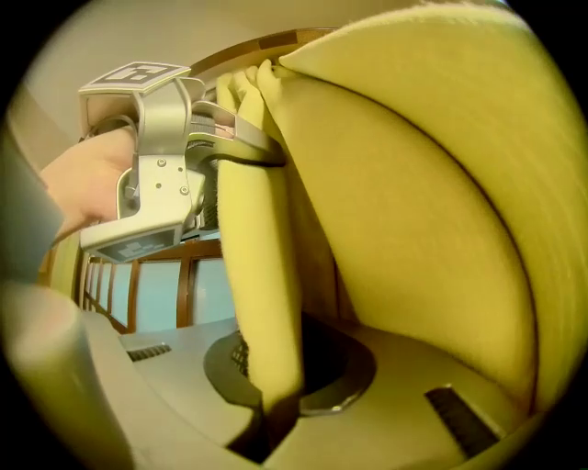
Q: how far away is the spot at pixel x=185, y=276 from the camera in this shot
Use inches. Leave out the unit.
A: 8.8
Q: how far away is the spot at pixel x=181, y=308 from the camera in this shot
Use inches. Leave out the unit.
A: 7.8
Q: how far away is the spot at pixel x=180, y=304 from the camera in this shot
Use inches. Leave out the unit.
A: 8.0
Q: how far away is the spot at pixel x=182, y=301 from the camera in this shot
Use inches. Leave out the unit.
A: 8.1
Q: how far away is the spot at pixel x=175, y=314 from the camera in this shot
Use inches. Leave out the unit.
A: 7.6
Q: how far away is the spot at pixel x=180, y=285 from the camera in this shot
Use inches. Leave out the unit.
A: 8.5
